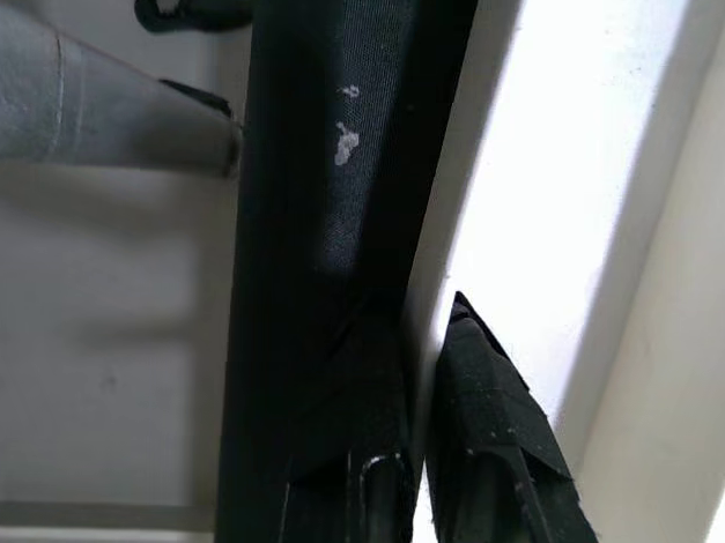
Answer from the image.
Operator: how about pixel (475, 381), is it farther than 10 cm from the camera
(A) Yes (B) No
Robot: B
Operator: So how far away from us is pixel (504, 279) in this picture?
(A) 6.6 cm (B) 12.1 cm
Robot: B
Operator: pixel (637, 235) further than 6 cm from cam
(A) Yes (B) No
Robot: A
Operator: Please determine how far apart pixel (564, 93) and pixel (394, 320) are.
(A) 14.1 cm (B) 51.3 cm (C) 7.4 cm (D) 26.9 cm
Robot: C
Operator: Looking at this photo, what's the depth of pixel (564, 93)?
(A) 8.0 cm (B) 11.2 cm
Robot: B
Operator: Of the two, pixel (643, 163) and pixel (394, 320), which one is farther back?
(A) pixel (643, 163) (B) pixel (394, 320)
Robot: A
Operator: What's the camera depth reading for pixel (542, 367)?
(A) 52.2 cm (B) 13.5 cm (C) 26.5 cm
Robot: B
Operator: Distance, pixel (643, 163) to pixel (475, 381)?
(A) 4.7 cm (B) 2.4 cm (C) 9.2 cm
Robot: C
